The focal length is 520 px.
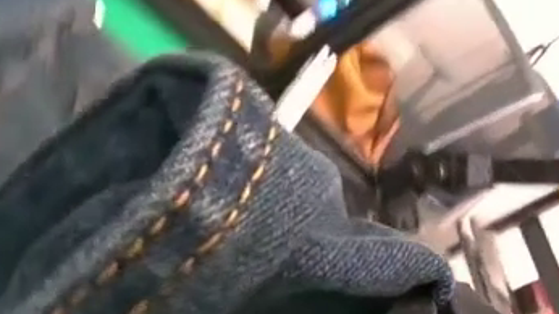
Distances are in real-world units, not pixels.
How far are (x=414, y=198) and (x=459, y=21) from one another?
844 millimetres

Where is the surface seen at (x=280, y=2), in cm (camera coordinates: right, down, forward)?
(0.6, -22.8, 81.8)

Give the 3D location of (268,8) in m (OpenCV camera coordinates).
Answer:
(-0.011, -0.212, 0.798)

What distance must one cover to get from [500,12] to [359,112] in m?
0.43

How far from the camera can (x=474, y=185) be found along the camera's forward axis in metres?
0.66

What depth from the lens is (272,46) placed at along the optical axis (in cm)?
74.0

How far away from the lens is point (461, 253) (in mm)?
2896

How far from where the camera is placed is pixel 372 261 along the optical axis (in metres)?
0.09

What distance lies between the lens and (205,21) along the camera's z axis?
0.62 metres

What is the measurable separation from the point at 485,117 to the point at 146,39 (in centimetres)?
92.5

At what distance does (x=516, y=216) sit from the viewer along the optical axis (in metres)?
2.77

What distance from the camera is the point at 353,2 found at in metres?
0.55

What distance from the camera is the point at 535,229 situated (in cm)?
271.6

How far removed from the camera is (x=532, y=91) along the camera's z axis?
46.18 inches

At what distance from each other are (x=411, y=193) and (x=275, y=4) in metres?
0.35

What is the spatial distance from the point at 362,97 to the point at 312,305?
1214 mm

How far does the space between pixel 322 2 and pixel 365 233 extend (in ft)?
2.49

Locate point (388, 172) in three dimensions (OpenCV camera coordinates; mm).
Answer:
(156, 21, 733)
